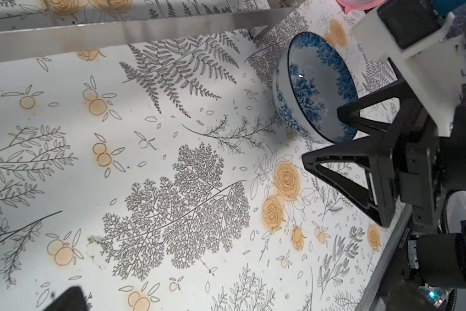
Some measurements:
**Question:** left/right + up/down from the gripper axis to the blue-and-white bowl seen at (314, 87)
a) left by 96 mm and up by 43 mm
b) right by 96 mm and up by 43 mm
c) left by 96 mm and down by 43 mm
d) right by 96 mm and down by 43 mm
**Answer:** d

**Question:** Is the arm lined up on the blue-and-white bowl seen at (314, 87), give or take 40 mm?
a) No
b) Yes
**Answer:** a

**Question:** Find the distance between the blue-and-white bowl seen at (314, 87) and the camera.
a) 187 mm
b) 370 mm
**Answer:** b

